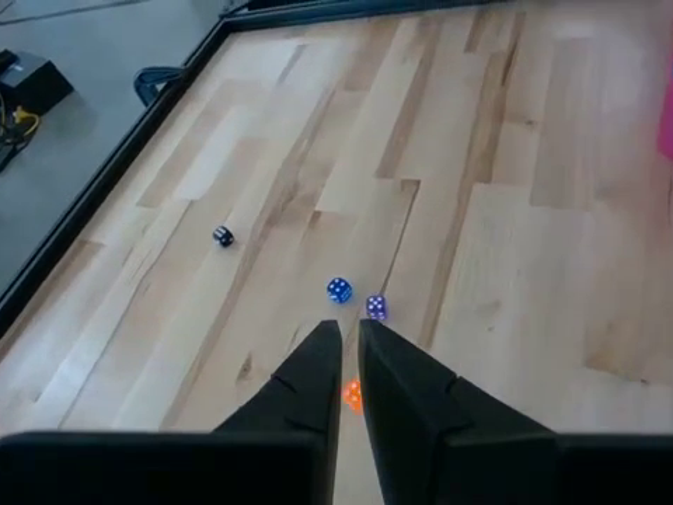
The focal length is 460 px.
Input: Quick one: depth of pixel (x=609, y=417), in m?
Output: 0.259 meters
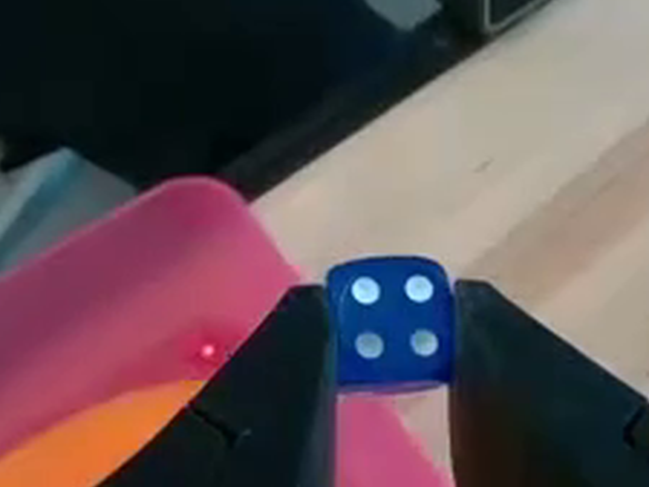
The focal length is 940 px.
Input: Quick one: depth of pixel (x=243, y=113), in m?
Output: 0.647 meters
